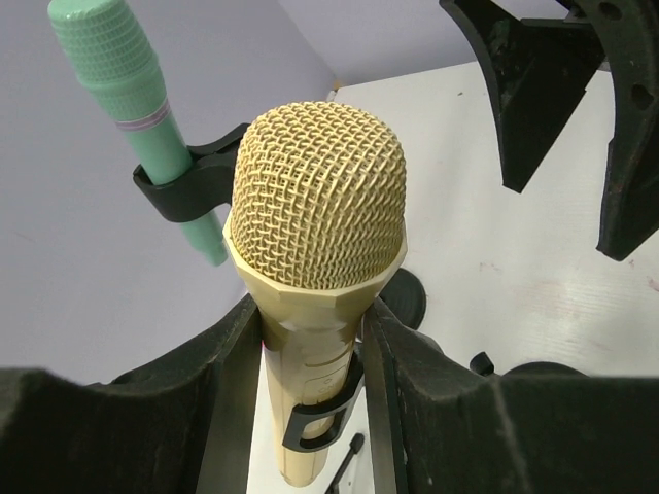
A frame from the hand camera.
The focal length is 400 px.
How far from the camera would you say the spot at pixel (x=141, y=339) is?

Around 58.2 cm.

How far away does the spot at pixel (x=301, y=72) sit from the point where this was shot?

Around 76.9 cm.

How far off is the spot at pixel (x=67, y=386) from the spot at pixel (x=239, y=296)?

Around 68.7 cm.

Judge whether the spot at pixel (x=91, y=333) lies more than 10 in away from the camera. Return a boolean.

True

